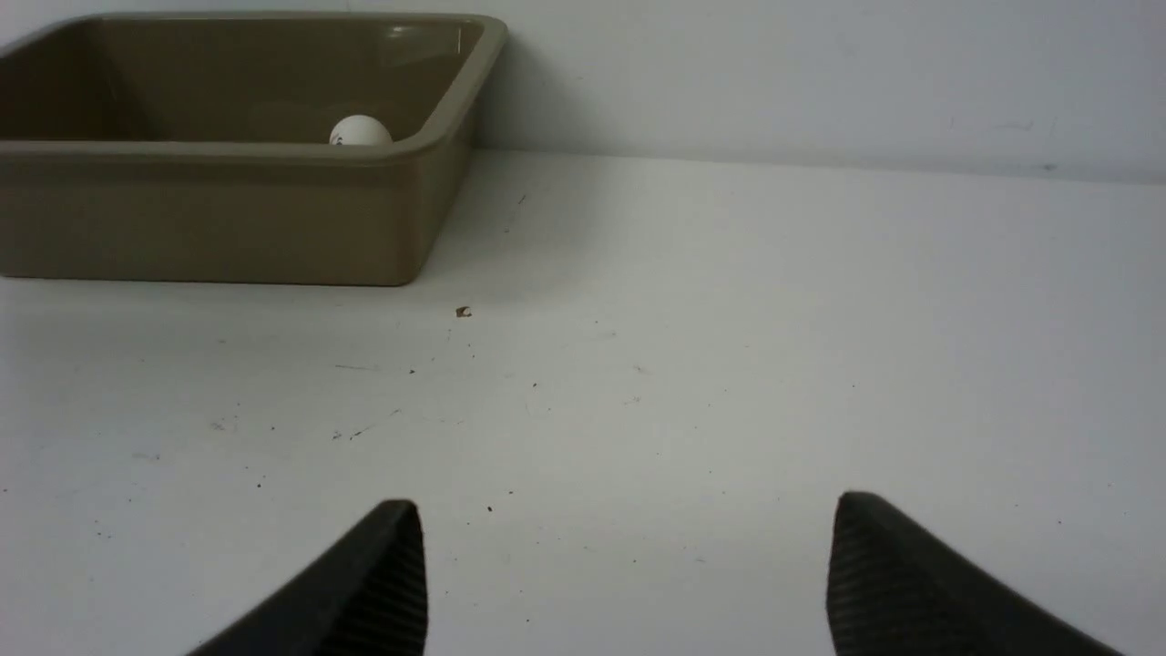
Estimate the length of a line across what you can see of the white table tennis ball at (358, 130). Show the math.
True size ≈ 3.4 cm
Edge pixels: (332, 130), (386, 130)
Size in pixels = 386 - 332 = 54 px
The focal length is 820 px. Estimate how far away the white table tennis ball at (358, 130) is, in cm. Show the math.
Depth = focal length · true size / size in pixels = 820 · 3.4 / 54 = 51.6 cm
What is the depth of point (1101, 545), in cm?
29.7
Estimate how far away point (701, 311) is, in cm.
42.5
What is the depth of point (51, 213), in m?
0.421
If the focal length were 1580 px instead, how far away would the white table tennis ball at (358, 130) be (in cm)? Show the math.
Depth = focal length · true size / size in pixels = 1580 · 3.4 / 54 = 99.5 cm
